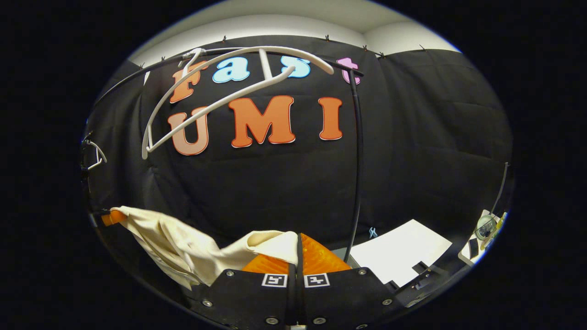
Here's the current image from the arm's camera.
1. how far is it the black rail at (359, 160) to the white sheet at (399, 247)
About 548 millimetres.
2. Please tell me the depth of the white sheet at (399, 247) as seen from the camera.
About 446 millimetres.
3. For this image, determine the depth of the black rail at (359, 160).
About 379 millimetres.
